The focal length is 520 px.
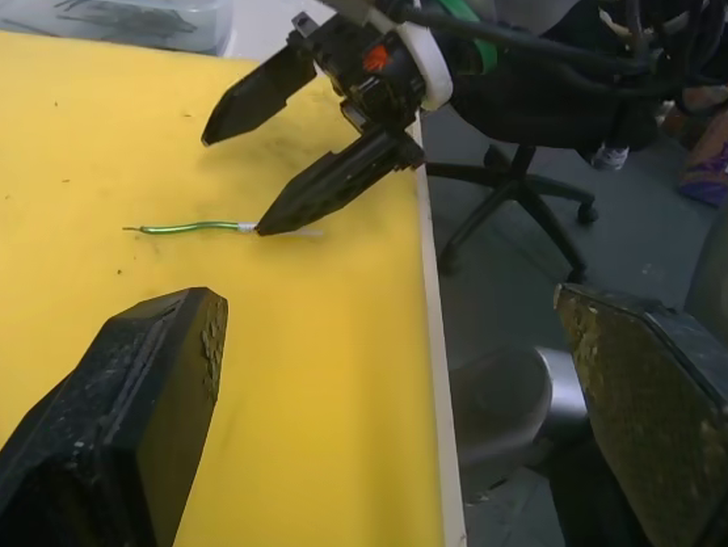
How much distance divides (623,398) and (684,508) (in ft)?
0.056

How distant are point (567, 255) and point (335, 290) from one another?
1.347 meters

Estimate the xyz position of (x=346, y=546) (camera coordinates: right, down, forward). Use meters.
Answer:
(-0.005, 0.087, 0.164)

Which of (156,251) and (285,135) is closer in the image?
(156,251)

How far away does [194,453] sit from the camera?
0.255 feet

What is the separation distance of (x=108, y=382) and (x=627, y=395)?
73 millimetres

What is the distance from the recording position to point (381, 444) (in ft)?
0.630

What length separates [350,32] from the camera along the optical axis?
0.240 metres

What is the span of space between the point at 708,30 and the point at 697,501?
25.6 centimetres

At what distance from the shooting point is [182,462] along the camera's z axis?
0.071m

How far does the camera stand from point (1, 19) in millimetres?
401

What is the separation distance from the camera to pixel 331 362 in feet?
0.700

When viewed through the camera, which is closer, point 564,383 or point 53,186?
point 53,186

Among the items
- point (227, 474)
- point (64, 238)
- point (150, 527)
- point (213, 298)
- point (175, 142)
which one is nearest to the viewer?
point (150, 527)

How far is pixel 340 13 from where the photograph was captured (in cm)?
22.2

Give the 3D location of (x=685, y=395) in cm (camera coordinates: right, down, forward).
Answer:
(4.1, 1.5, 6.7)

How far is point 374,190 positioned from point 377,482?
17.2cm

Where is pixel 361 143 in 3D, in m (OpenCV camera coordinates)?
(-0.001, -0.059, 0.235)

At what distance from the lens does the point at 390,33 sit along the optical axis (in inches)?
8.87

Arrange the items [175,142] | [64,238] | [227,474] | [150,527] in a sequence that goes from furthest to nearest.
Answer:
[175,142] → [64,238] → [227,474] → [150,527]

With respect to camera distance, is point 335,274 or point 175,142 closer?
point 335,274

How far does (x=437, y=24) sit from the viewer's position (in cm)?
20.9
